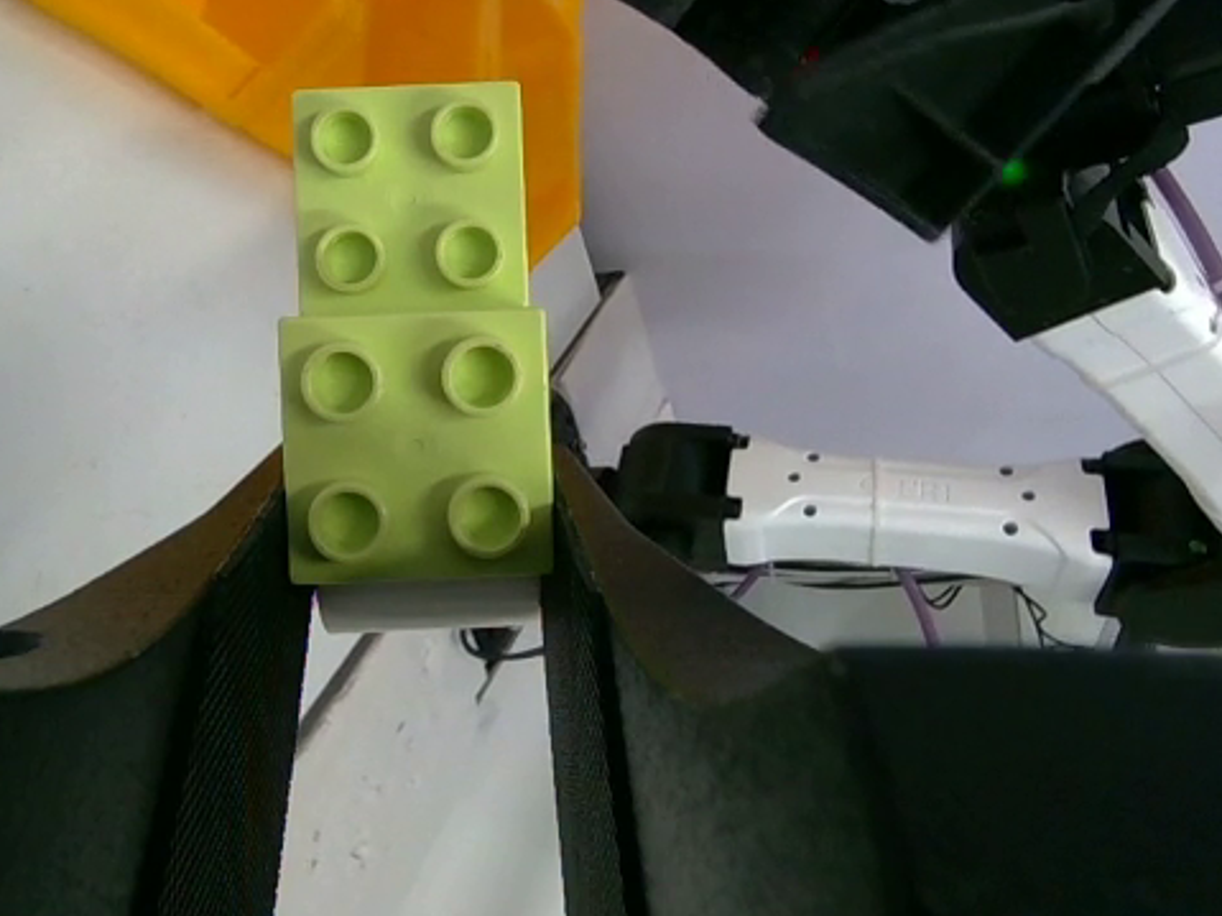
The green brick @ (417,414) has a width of 3.2 cm.
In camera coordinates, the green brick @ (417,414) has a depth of 12.2 cm.
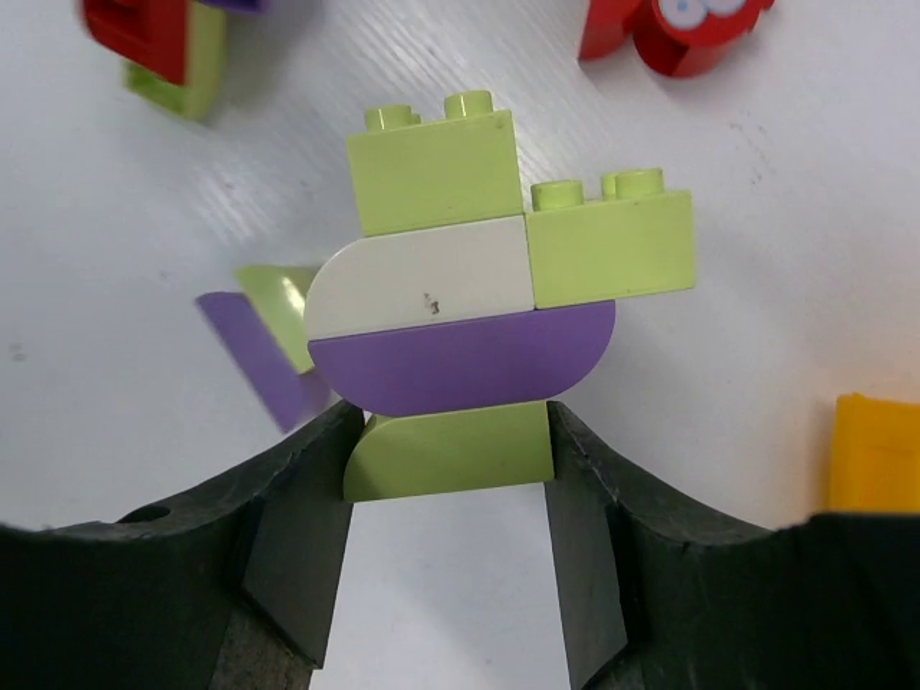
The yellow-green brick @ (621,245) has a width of 3.1 cm.
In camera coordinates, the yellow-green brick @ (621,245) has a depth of 10.7 cm.
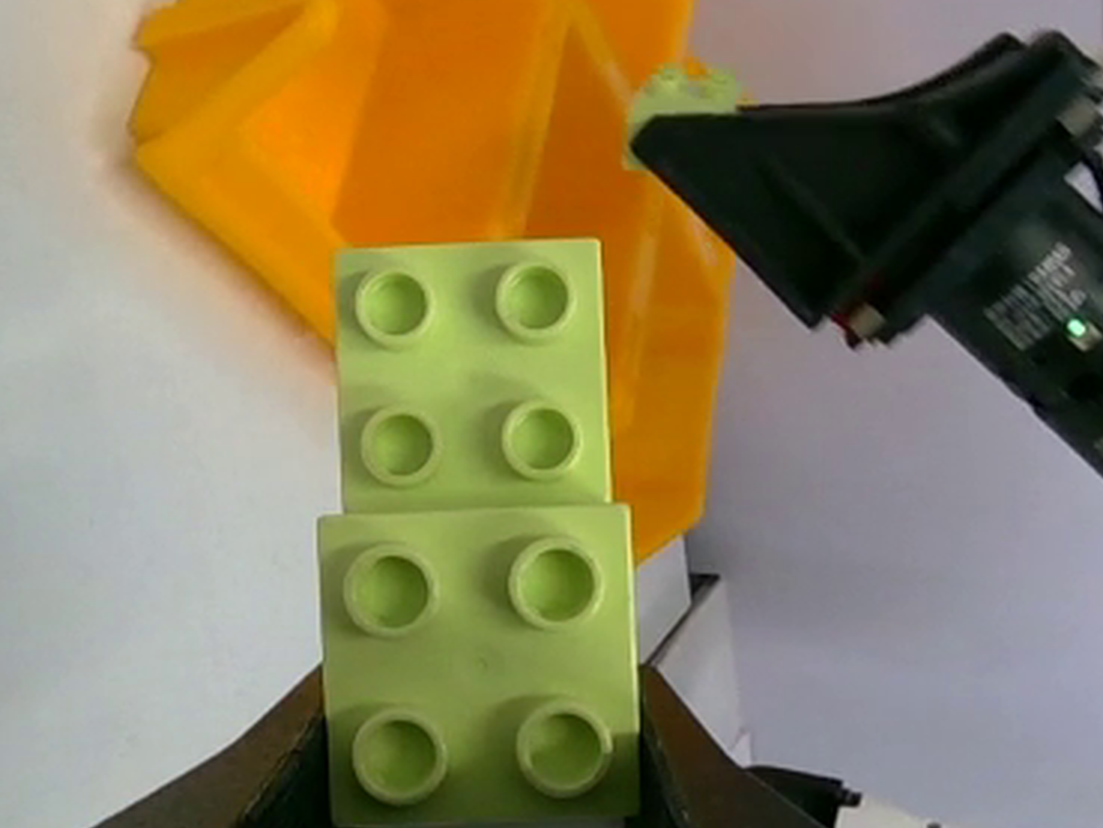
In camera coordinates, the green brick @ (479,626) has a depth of 12.4 cm.
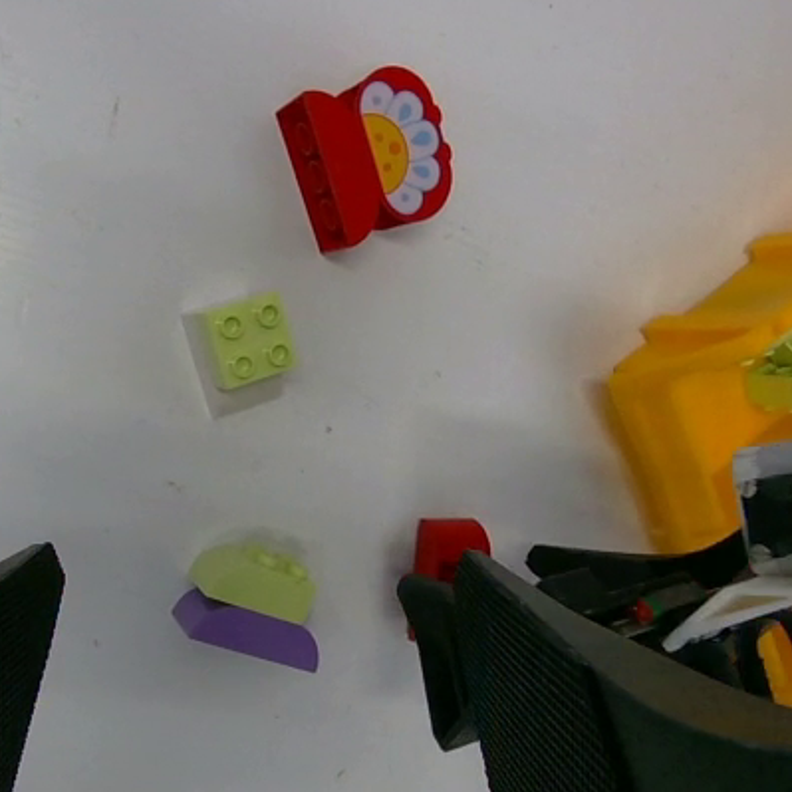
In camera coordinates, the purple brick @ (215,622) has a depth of 32.6 cm.
